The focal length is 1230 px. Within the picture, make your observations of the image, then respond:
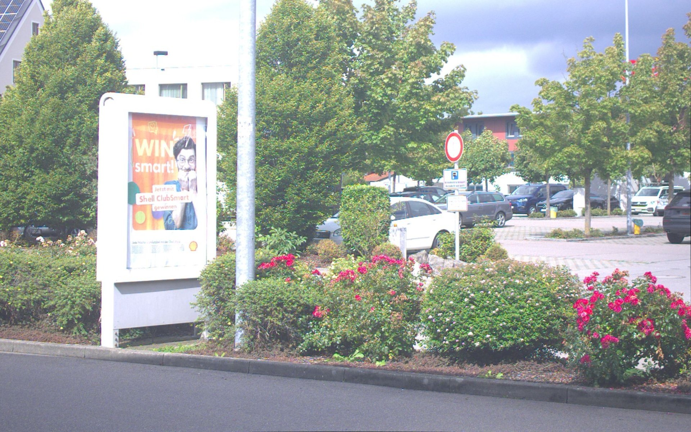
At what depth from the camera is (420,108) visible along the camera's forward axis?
30.3 metres

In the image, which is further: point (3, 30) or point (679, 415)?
point (3, 30)

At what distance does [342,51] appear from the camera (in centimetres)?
2755

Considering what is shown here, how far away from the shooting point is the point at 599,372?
9.34 meters

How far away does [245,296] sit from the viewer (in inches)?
500

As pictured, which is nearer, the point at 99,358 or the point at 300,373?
the point at 300,373

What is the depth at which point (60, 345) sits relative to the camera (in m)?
12.3

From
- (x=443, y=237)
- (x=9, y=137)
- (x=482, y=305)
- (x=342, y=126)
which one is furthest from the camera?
(x=9, y=137)

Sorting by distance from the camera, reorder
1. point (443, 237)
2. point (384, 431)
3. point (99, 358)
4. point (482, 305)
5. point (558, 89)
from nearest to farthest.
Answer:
point (384, 431) < point (482, 305) < point (99, 358) < point (443, 237) < point (558, 89)

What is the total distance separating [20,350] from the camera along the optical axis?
12.6 meters

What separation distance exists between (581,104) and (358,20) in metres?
11.0

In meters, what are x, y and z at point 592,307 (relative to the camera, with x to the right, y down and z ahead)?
(1.90, 0.72, 9.38)

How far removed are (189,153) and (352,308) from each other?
3.45m

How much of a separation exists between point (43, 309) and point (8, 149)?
20.0 meters

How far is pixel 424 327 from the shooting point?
36.1ft

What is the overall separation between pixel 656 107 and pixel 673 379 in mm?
30595

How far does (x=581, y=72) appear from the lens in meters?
38.8

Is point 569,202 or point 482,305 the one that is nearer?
point 482,305

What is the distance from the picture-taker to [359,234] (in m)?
24.8

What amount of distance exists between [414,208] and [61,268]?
457 inches

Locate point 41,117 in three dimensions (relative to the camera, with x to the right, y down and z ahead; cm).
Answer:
(-793, -245, 3236)

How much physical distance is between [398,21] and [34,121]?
1007 centimetres

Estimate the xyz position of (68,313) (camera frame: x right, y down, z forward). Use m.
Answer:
(-3.05, 1.12, 13.65)
